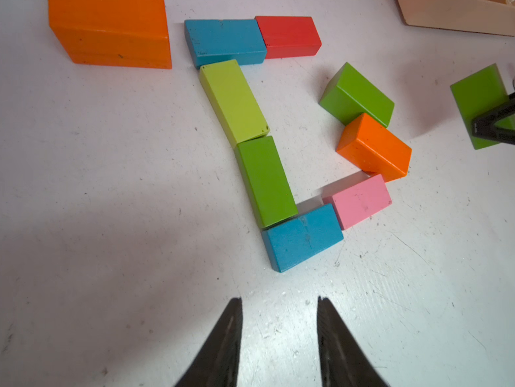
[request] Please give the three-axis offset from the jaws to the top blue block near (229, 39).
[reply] Move 3.8 cm to the left, 10.5 cm up and 14.2 cm forward.
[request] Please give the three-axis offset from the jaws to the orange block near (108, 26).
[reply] Move 9.9 cm to the left, 10.7 cm up and 9.2 cm forward.
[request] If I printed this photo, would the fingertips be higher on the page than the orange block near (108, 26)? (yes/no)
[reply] No.
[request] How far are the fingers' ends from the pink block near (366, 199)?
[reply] Around 12.9 cm to the pink block near (366, 199).
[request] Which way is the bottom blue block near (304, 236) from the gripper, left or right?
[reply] Right, I think.
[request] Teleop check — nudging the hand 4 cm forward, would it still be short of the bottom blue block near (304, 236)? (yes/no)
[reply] yes
